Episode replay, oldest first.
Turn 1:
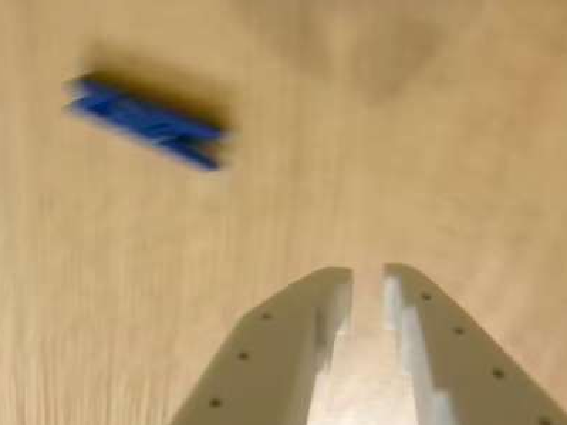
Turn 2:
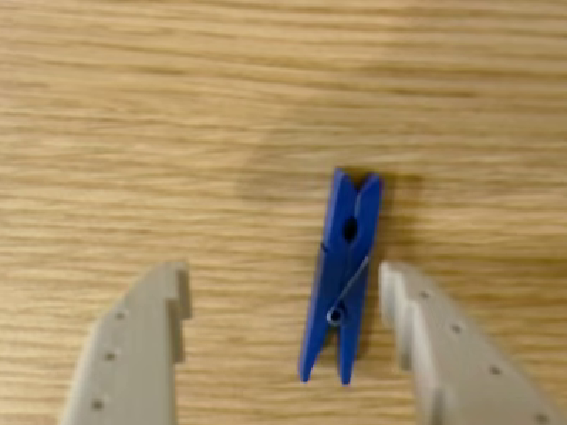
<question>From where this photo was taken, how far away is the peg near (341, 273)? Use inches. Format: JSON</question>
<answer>{"answer_in": 5.0}</answer>
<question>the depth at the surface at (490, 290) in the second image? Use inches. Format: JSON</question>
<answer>{"answer_in": 5.3}</answer>
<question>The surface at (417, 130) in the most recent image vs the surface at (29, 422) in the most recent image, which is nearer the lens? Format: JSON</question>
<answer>{"answer": "surface at (417, 130) in the most recent image"}</answer>
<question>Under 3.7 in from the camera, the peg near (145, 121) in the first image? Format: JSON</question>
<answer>{"answer": false}</answer>
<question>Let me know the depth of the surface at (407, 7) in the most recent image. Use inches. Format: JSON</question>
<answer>{"answer_in": 4.6}</answer>
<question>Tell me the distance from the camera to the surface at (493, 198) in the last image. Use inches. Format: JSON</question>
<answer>{"answer_in": 5.1}</answer>
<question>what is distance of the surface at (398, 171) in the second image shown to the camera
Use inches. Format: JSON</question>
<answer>{"answer_in": 5.0}</answer>
